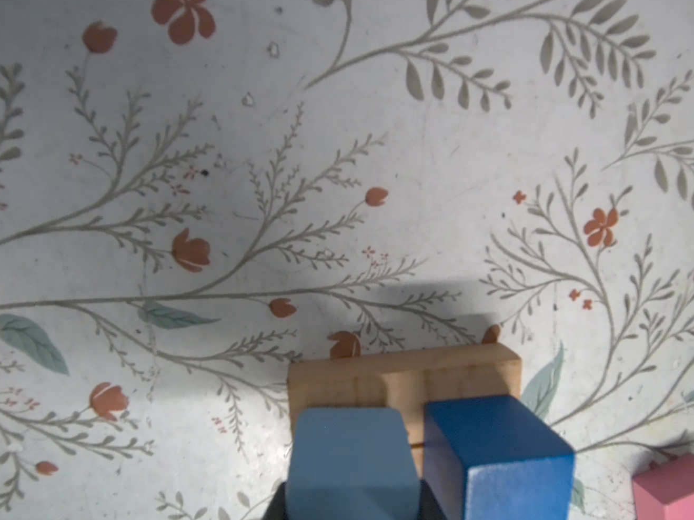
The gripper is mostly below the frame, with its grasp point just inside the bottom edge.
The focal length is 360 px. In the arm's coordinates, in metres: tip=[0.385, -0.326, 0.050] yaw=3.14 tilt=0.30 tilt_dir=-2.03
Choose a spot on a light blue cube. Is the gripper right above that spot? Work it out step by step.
Light blue cube: at (350, 497)
Spot straight below the gripper: (347, 505)
Offset right in the picture: about -0.001 m
Offset up in the picture: about 0.013 m
Picture right, in the arm's axes = (cos(yaw), sin(yaw)) = (cos(3.14), sin(3.14)) = (-1.000, 0.002)
Picture up, in the arm's axes = (-sin(yaw), cos(yaw)) = (-0.002, -1.000)
Move = offset right * picture right + offset up * picture up = -0.001 * (-1.000, 0.002) + 0.013 * (-0.002, -1.000) = (0.001, -0.013) m
Goal = tip + move = (0.385, -0.326) + (0.001, -0.013) = (0.386, -0.339) m
Distance to move = sqrt(0.001^2 + (-0.013)^2) = 0.013 m
Lined up (within 0.02 m)? 0.013 < 0.02, so yes
